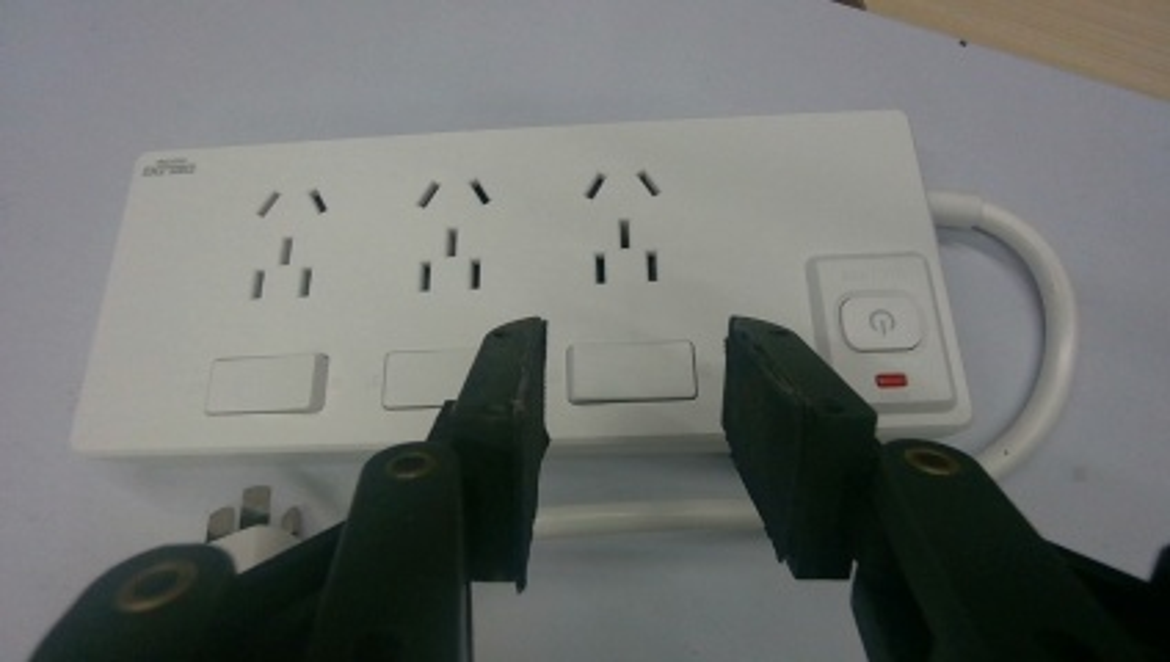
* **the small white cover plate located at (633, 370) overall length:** 0.03 m
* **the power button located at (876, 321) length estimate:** 0.02 m
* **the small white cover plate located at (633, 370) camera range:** 0.14 m
